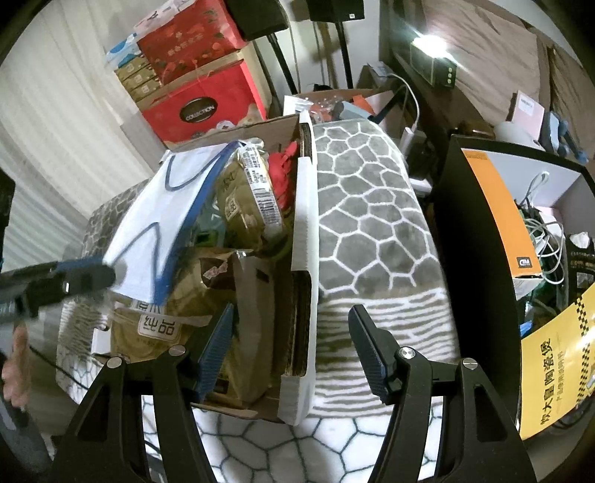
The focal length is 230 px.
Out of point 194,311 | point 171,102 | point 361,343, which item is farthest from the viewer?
point 171,102

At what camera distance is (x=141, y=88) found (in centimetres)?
48.9

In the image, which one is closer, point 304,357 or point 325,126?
point 304,357

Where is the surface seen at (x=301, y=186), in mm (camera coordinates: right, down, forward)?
(6, -40, 148)

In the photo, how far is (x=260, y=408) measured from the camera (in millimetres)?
96

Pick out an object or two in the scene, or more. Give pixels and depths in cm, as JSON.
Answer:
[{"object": "open cardboard box", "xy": [298, 268], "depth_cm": 12.0}, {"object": "pack", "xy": [164, 223], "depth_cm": 15.5}]

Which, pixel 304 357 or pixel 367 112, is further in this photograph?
pixel 367 112

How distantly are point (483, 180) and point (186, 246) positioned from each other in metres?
0.24

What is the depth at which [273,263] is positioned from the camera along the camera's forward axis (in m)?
0.17

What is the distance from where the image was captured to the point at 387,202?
202 millimetres

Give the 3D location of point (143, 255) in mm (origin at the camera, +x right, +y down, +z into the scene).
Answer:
(-107, 6, 139)

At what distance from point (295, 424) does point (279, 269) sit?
113 mm

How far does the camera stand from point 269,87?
76.3 cm

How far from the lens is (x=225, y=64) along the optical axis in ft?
1.54

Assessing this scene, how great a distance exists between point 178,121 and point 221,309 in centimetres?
65.9

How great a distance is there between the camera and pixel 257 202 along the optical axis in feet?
0.51

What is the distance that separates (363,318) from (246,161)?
130 mm

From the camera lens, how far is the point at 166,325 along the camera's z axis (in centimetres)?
12.5
